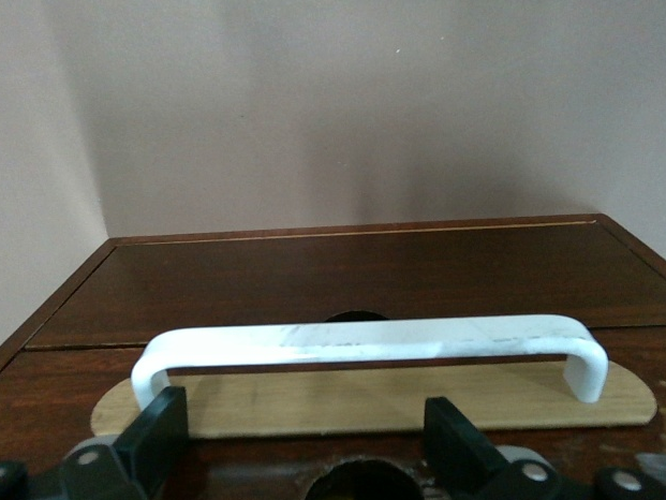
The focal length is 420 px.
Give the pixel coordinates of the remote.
The camera can't see the remote from here.
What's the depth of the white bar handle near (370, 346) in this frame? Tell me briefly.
It's 135 millimeters away.
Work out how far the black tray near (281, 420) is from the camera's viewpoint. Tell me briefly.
This image doesn't seem to have a black tray in it.
